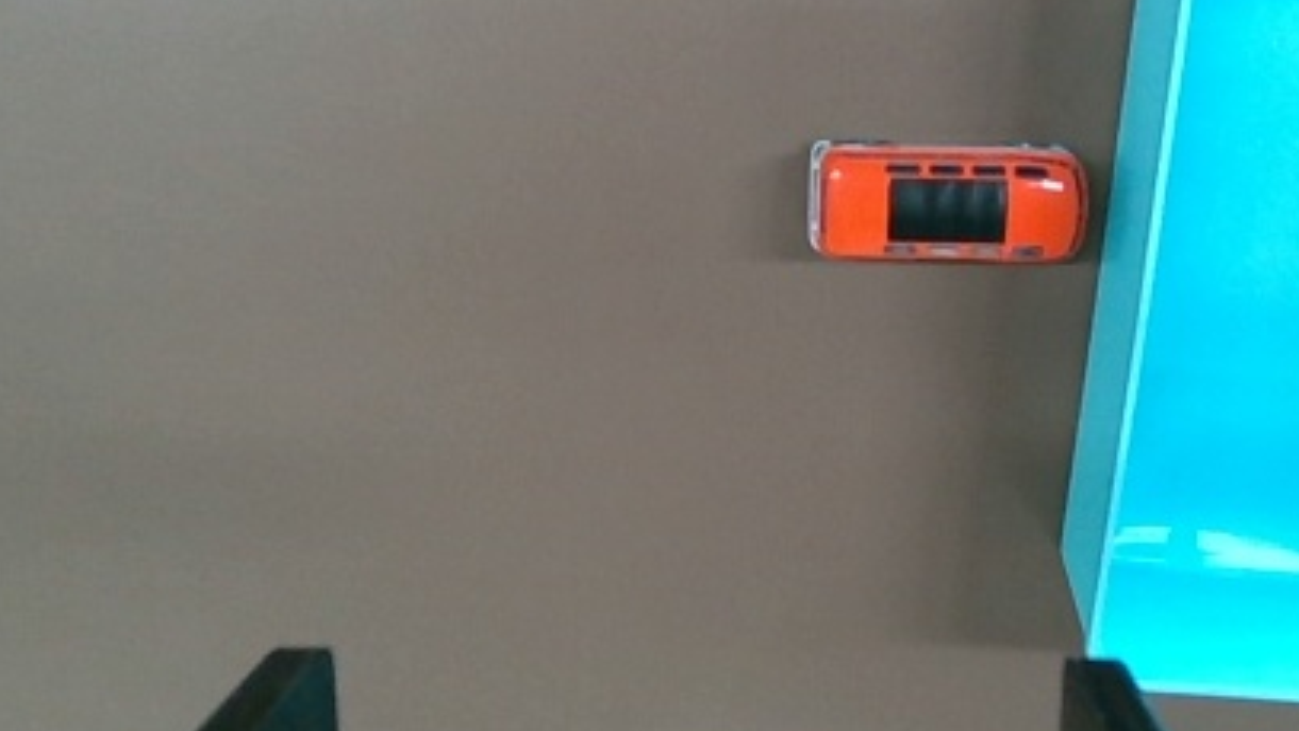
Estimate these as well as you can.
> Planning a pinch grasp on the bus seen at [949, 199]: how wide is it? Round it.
~5 cm
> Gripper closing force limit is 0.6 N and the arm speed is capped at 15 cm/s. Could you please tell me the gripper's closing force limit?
The gripper's closing force limit is 0.6 N.
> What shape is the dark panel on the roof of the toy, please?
The dark panel is rectangular.
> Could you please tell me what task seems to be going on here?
A gripper appears to be getting ready to pick up a toy vehicle, perhaps to place it in the nearby bin.
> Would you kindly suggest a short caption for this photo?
Orange toy van beside a blue bin
